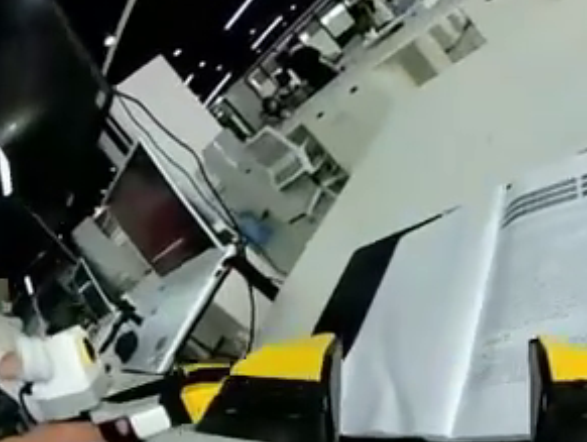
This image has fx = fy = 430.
Distance of point <303, 174> from the lens? (in feet)
11.4 ft.

Distance of point <347, 325> from the lens? (in feet)
1.7 ft.

Distance of point <313, 138> from the lens? (in feet)
11.2 ft.

Distance of point <113, 57> from the lens? (in feet)
13.5 ft.

Distance of point <489, 231> from the lens? (in feet)
1.4 ft.

